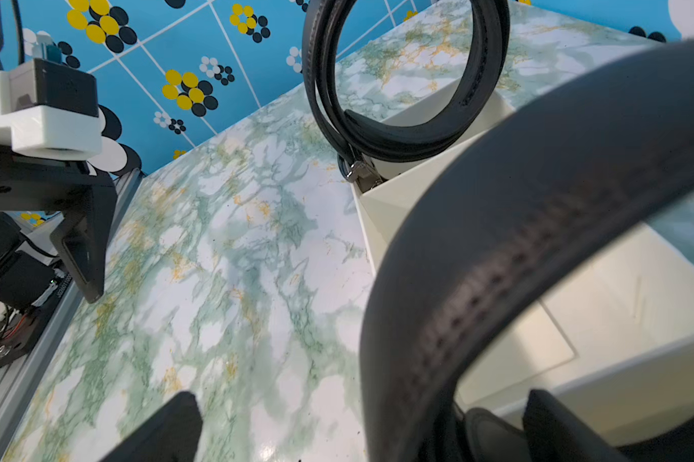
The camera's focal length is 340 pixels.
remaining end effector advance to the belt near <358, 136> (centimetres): 15.6
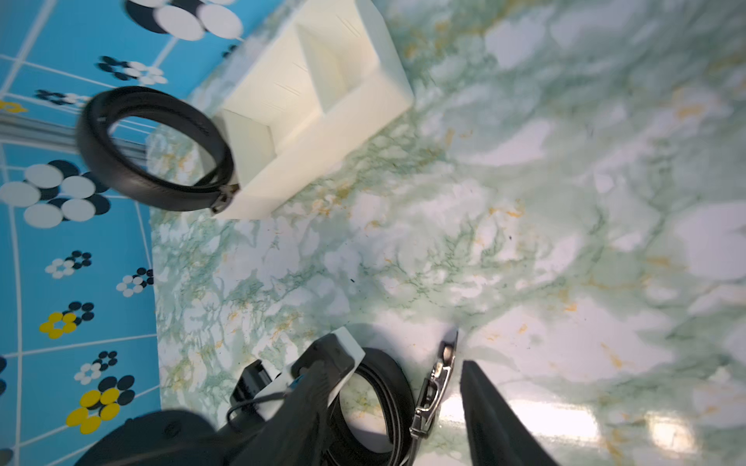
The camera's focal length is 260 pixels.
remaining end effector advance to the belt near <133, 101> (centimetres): 24.1
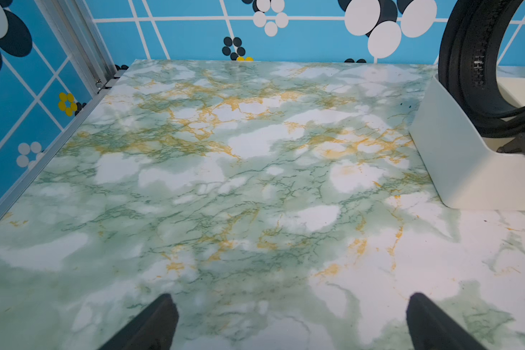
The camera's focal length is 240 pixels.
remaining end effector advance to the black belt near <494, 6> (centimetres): 19.8
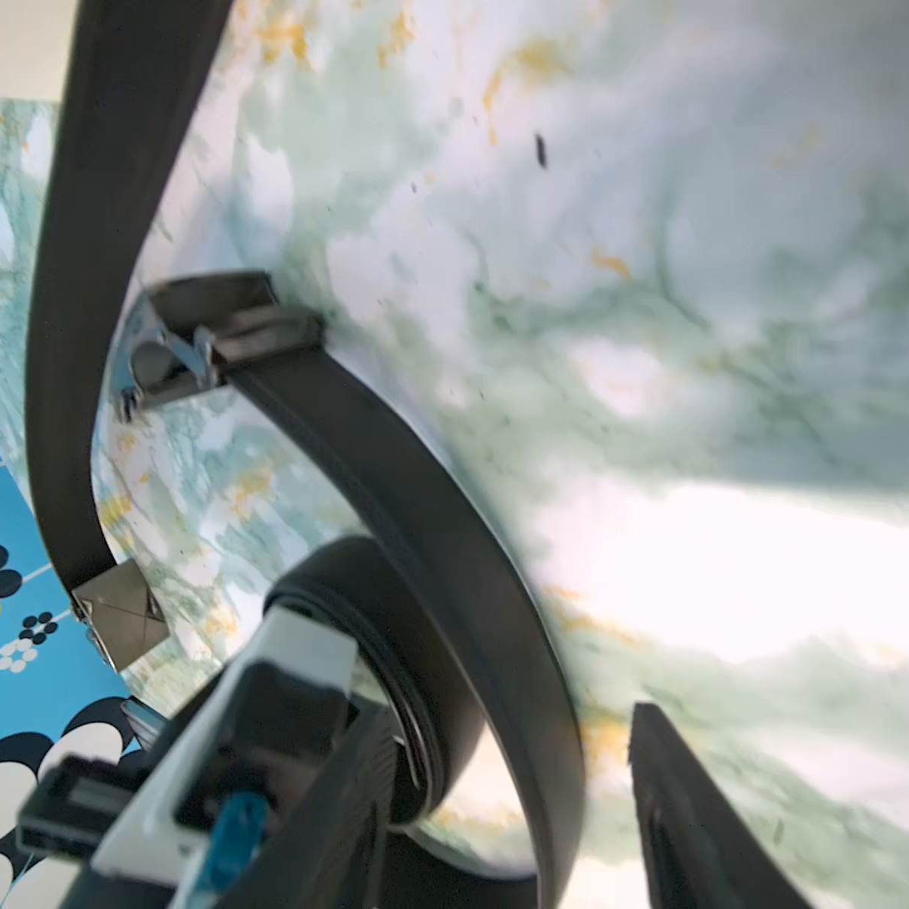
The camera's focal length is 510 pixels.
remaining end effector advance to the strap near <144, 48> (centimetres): 11.2
